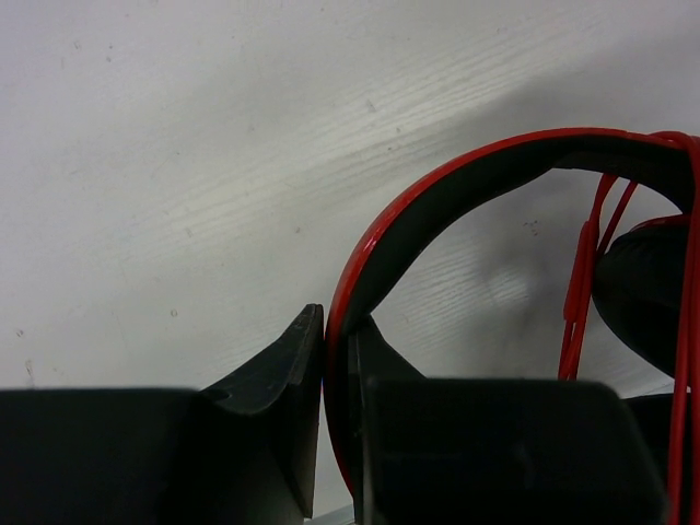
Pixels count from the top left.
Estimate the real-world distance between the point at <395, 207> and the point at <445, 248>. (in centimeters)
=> Straight line: 12.3 cm.
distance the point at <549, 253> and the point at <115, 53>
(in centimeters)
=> It's about 26.1 cm.
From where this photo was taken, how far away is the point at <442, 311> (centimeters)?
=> Depth: 24.0 cm.
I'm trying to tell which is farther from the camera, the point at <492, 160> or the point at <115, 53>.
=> The point at <115, 53> is further away.
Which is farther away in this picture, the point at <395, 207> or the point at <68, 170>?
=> The point at <68, 170>, by depth.
